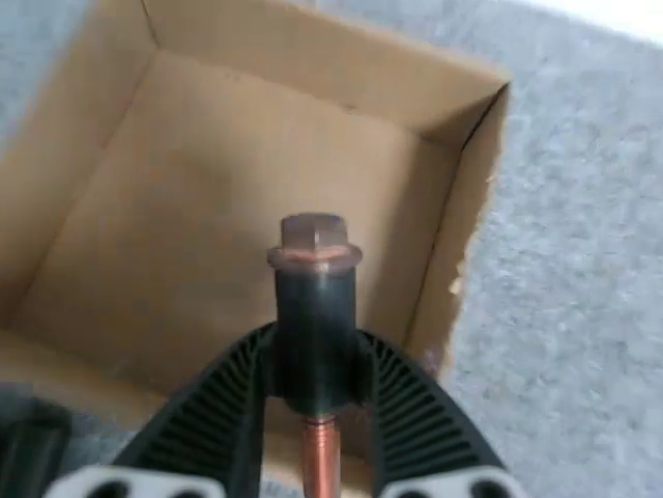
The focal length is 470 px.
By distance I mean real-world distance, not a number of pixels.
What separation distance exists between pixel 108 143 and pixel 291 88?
8.8 centimetres

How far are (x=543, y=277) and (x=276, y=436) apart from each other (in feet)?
0.441

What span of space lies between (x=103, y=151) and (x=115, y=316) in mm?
75

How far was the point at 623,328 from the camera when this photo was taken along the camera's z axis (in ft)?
0.681

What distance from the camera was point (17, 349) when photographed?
0.554 ft

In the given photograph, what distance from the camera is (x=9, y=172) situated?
0.540 feet

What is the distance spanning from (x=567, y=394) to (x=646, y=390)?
0.036 metres

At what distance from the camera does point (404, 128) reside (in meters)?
0.224

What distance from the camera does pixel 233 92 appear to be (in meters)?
0.225

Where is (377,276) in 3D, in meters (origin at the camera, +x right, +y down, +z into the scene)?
(0.015, 0.012, 0.204)

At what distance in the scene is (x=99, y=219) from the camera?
0.659 ft

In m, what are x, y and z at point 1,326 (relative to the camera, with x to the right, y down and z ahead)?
(-0.133, 0.030, 0.182)

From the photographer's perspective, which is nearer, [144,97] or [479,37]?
[144,97]

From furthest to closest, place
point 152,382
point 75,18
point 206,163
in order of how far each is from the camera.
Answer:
point 75,18 > point 206,163 > point 152,382

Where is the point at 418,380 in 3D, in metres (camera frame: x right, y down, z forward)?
(0.016, 0.029, 0.103)

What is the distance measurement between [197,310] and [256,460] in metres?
0.113

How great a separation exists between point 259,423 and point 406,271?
121 millimetres

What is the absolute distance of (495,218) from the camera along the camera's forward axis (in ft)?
0.720

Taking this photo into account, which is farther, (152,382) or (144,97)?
(144,97)

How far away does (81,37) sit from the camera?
0.178m

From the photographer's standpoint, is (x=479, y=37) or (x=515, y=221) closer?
(x=515, y=221)

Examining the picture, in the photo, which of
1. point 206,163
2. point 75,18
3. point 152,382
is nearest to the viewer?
point 152,382

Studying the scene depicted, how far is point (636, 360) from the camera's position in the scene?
8.01 inches
